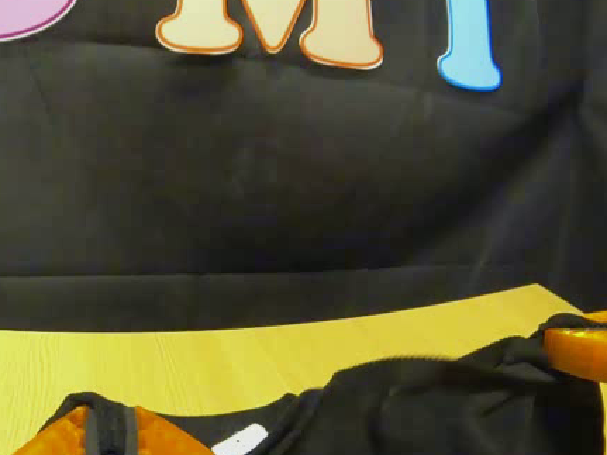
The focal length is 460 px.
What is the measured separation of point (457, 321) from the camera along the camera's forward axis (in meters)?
0.54

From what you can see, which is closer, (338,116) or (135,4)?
(135,4)

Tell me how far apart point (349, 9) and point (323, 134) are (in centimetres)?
20.2

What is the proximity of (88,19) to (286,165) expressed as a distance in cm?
31.6

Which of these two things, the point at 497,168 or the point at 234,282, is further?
the point at 497,168

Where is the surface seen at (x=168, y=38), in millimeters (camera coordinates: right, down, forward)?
(-138, -242, 444)

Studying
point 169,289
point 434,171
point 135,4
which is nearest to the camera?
point 135,4

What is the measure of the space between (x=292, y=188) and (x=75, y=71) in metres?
0.32

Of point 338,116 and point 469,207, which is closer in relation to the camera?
point 338,116

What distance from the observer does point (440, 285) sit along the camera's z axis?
31.60 inches

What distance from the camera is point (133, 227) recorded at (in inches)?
19.48

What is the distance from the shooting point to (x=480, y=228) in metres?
0.81

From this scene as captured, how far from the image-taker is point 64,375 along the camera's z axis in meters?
0.31

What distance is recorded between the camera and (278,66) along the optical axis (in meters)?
0.53

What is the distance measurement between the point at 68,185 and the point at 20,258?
0.12 m

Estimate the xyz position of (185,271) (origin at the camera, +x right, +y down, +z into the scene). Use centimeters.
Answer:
(-14.7, 6.3, 54.6)

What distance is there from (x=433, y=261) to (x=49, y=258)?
613 mm

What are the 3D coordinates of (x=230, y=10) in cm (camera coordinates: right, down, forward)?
(-6.7, -29.3, 47.6)

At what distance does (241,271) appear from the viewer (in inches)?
23.04

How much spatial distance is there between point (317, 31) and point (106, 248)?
16.30 inches

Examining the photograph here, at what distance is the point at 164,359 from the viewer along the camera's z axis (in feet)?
1.22

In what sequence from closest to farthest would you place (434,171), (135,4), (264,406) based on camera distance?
(264,406) → (135,4) → (434,171)

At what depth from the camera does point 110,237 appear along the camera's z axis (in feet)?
1.59
